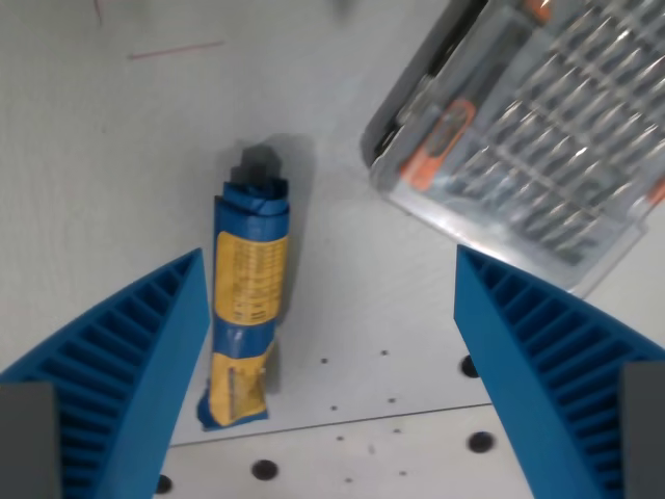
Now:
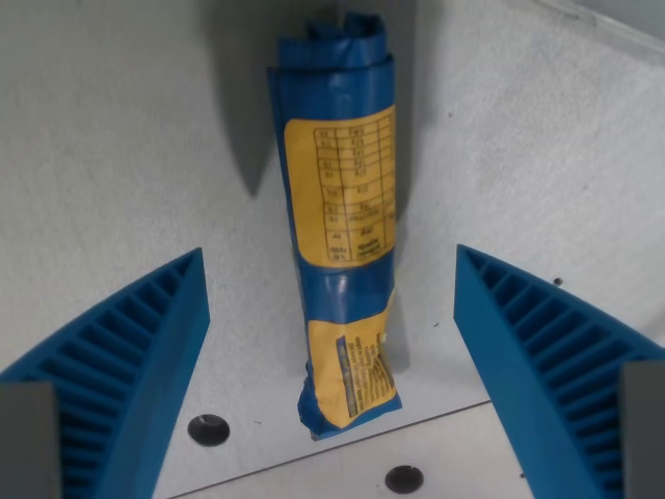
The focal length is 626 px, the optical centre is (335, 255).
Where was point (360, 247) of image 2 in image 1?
[252, 314]
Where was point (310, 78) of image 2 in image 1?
[237, 214]
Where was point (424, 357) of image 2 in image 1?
[290, 387]
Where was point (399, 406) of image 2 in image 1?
[266, 418]
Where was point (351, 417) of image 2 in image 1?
[231, 419]
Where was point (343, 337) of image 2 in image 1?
[233, 367]
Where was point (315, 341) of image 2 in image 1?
[215, 366]
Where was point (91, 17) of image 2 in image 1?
[110, 142]
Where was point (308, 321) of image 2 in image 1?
[213, 353]
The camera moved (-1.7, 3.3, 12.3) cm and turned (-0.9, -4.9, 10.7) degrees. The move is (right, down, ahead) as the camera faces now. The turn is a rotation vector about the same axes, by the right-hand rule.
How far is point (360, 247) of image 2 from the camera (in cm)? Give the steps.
Match in image 1: (252, 314)
Lens distortion: small
Corrected for the turn = (252, 314) rotated by (0.9, 4.9, -10.7) degrees = (317, 313)
Disparity in y = 313 - 247 = 66 px
Pixels from centre = 313 - 255 = 58 px
Depth = (focal length * move down - pixels from centre * move ahead) / disparity = (626 * 3.3 - 58 * 12.3) / 66 = (2065.8 - 713.4) / 66 = 1352.4 / 66 = 20.5 cm
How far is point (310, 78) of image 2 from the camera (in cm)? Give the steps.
Match in image 1: (237, 214)
Lens distortion: small
Corrected for the turn = (237, 214) rotated by (0.9, 4.9, -10.7) degrees = (284, 218)
Disparity in y = 218 - 78 = 140 px
Pixels from centre = 218 - 255 = -37 px
Depth = (focal length * move down - pixels from centre * move ahead) / disparity = (626 * 3.3 - (-37) * 12.3) / 140 = (2065.8 - (-455.1)) / 140 = 2520.9 / 140 = 18.0 cm
